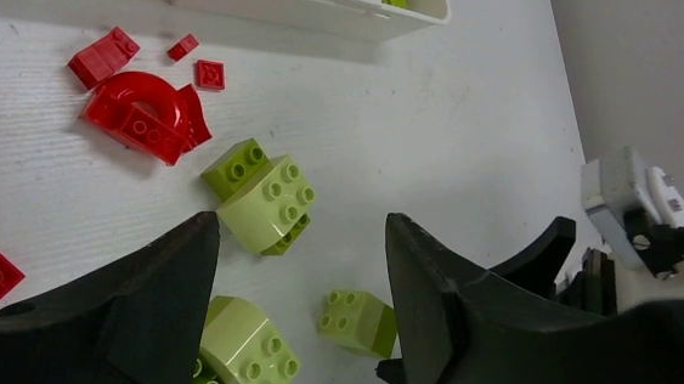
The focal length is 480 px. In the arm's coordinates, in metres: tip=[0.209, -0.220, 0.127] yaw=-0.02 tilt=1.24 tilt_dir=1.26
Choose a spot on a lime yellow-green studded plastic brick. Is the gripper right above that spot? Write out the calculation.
Lime yellow-green studded plastic brick: at (242, 345)
Going straight down, the gripper lands at: (154, 249)
Offset right in the image ≈ 0.034 m
Offset up in the image ≈ -0.046 m
Image right, in the arm's axes = (cos(yaw), sin(yaw)) = (cos(-0.02), sin(-0.02)) = (1.000, -0.020)
Image up, in the arm's axes = (-sin(yaw), cos(yaw)) = (0.020, 1.000)
Move = offset right × image right + offset up × image up = 0.034 × (1.000, -0.020) + (-0.046) × (0.020, 1.000) = (0.033, -0.047) m
Target = tip + move = (0.209, -0.220) + (0.033, -0.047) = (0.242, -0.267) m
Length of the move = √(0.033² + (-0.047)²) = 0.057 m
Lined up (within 0.02 m)? 0.057 ≥ 0.02, so no
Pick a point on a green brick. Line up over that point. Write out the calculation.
Green brick: at (266, 207)
Going straight down, the gripper lands at: (154, 249)
Offset right in the image ≈ 0.044 m
Offset up in the image ≈ 0.022 m
Image right, in the arm's axes = (cos(yaw), sin(yaw)) = (cos(-0.02), sin(-0.02)) = (1.000, -0.020)
Image up, in the arm's axes = (-sin(yaw), cos(yaw)) = (0.020, 1.000)
Move = offset right × image right + offset up × image up = 0.044 × (1.000, -0.020) + 0.022 × (0.020, 1.000) = (0.044, 0.021) m
Target = tip + move = (0.209, -0.220) + (0.044, 0.021) = (0.253, -0.199) m
Length of the move = √(0.044² + 0.021²) = 0.049 m
Lined up already (within 0.02 m)? 0.049 ≥ 0.02, so no
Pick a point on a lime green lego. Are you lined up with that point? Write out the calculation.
Lime green lego: at (244, 158)
Going straight down, the gripper lands at: (154, 249)
Offset right in the image ≈ 0.040 m
Offset up in the image ≈ 0.052 m
Image right, in the arm's axes = (cos(yaw), sin(yaw)) = (cos(-0.02), sin(-0.02)) = (1.000, -0.020)
Image up, in the arm's axes = (-sin(yaw), cos(yaw)) = (0.020, 1.000)
Move = offset right × image right + offset up × image up = 0.040 × (1.000, -0.020) + 0.052 × (0.020, 1.000) = (0.041, 0.051) m
Target = tip + move = (0.209, -0.220) + (0.041, 0.051) = (0.250, -0.169) m
Length of the move = √(0.041² + 0.051²) = 0.065 m
Lined up (within 0.02 m)? 0.065 ≥ 0.02, so no
